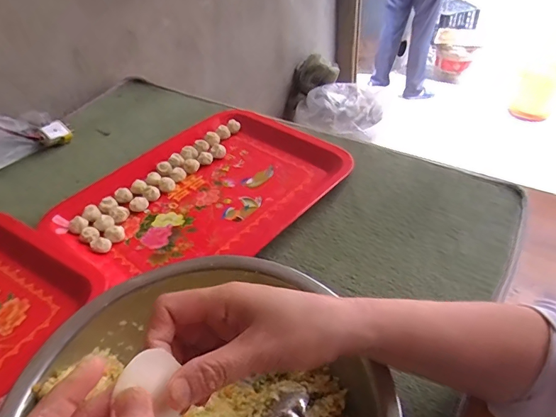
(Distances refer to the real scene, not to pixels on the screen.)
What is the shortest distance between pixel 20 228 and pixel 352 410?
0.45 meters

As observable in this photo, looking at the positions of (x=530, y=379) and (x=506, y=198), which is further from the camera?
(x=506, y=198)

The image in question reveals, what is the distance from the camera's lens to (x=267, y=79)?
4.486 ft

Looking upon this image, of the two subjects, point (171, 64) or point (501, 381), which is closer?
point (501, 381)

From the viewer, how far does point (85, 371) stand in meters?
0.21

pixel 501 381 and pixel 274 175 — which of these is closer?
pixel 501 381

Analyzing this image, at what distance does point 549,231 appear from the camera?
1.647ft

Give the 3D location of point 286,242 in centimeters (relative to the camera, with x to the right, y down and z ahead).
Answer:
(1.0, 4.1, 50.7)

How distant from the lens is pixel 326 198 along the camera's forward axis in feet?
1.83

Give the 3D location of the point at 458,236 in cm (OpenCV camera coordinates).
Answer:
(21.9, 3.4, 50.0)

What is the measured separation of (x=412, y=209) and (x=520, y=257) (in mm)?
135

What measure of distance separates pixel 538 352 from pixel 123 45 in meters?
0.87

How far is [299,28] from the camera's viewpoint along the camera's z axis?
144.1 cm

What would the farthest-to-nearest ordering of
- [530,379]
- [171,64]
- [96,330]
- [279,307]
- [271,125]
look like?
1. [171,64]
2. [271,125]
3. [96,330]
4. [530,379]
5. [279,307]

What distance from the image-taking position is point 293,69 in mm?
1477

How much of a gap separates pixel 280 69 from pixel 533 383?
128.2cm

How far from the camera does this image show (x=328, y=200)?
1.827 feet

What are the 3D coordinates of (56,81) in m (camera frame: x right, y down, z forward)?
(-0.403, -0.231, 0.764)

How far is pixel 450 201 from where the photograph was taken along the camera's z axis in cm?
54.1

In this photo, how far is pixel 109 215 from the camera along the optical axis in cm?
54.7

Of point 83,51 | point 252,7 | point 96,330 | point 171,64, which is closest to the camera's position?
point 96,330

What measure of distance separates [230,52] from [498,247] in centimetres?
92.8

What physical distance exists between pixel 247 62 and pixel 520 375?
1.14m
